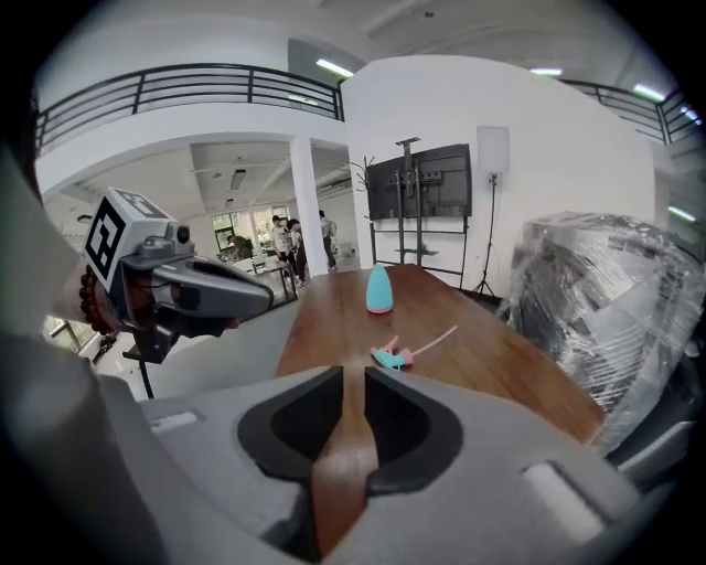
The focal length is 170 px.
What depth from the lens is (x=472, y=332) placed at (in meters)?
0.359

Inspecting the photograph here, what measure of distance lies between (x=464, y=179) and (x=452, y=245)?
65.5 cm

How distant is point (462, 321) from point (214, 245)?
4938mm

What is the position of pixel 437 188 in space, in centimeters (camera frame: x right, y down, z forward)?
(77.3, -87.6, 135.2)

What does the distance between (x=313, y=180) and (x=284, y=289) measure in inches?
70.34

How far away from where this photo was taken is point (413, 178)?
141.0cm

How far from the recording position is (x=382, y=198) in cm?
176.5

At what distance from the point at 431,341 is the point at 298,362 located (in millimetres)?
309

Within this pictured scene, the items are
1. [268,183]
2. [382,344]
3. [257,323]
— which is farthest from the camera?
[268,183]

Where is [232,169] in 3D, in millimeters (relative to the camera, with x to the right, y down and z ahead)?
(-2289, -2102, 2354)

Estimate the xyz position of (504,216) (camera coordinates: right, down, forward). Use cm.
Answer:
(132.6, -57.5, 112.9)

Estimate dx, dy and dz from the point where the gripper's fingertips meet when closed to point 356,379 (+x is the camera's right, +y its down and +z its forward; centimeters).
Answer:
(1.1, 13.2, 18.6)

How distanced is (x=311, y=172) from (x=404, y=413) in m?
2.592

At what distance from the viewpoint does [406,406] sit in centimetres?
6.5

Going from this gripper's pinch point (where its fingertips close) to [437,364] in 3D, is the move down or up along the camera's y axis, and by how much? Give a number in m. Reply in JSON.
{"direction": "down", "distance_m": 0.114}

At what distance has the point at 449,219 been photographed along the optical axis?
1.479 metres

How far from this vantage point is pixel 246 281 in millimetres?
146

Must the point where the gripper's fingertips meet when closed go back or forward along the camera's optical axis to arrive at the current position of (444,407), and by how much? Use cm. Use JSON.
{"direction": "back", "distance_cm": 5.4}

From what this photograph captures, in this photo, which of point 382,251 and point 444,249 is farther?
point 382,251

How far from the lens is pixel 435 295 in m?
0.559

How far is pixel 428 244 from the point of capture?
1.745 m

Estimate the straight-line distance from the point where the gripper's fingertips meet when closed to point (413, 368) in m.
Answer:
0.259

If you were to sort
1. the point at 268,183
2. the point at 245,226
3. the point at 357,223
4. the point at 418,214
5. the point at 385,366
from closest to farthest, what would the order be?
1. the point at 385,366
2. the point at 418,214
3. the point at 357,223
4. the point at 268,183
5. the point at 245,226

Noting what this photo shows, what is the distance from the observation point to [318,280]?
83.9 cm

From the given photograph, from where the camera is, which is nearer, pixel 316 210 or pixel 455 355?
pixel 455 355

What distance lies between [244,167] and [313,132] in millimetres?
1591

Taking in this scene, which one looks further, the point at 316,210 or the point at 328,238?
the point at 328,238
